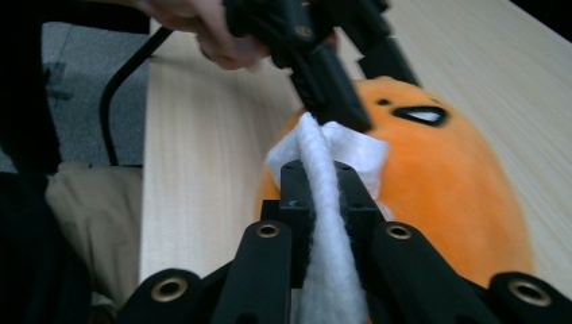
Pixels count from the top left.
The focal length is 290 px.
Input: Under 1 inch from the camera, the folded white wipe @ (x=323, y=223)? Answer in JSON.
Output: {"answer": false}
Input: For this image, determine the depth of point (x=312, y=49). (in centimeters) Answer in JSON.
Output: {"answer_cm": 11.4}
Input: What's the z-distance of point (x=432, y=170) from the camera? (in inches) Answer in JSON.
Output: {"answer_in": 4.5}
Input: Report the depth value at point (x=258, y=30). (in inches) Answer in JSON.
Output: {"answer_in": 4.5}
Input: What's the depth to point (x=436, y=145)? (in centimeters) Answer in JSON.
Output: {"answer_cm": 11.9}
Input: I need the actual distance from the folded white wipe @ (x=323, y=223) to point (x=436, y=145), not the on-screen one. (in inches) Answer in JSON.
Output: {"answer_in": 2.8}
